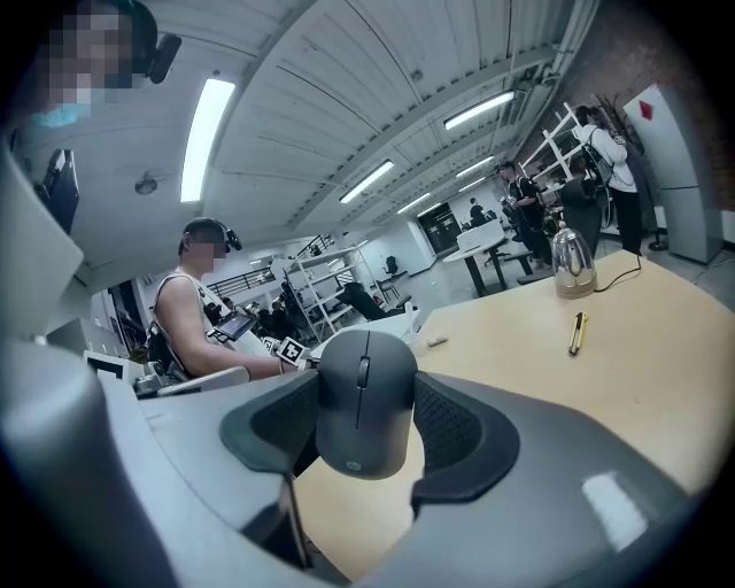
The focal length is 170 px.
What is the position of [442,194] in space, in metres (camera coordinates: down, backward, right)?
(-2.783, -4.699, 2.296)

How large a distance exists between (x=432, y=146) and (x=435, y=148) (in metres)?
0.219

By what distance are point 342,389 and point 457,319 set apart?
74.9 centimetres

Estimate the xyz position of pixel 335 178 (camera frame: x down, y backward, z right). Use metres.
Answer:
(-1.816, -2.643, -0.533)

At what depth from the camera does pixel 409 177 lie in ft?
12.163

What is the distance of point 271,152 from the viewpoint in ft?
5.139

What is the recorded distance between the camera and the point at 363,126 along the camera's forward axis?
1815 millimetres

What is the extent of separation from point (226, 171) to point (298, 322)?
2974 mm

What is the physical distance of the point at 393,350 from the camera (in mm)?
94

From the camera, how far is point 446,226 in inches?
193.21

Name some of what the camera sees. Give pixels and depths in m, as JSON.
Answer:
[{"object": "computer mouse", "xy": [365, 403], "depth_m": 0.083}]

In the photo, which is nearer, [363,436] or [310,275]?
[363,436]

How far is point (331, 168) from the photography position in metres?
2.429

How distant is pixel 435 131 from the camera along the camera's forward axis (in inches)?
93.84

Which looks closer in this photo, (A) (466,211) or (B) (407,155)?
(B) (407,155)

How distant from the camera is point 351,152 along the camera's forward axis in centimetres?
224.7

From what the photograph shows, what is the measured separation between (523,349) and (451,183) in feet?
18.487

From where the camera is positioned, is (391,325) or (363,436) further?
(391,325)
